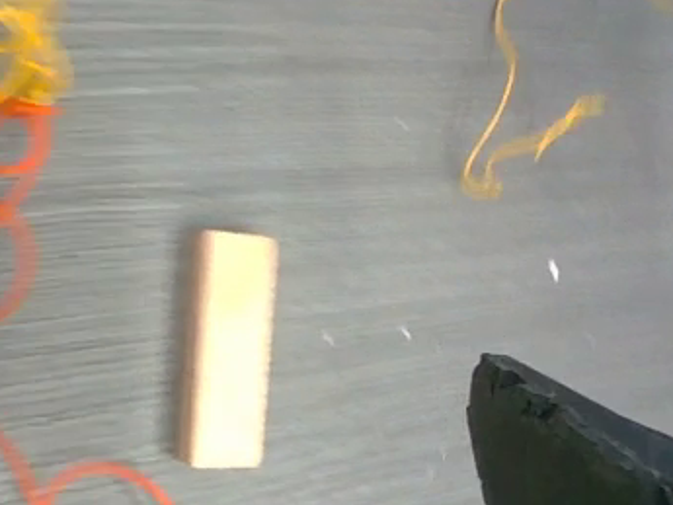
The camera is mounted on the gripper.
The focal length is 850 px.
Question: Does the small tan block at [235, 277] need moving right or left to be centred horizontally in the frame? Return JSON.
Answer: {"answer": "right"}

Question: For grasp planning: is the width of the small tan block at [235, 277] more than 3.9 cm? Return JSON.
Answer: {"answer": false}

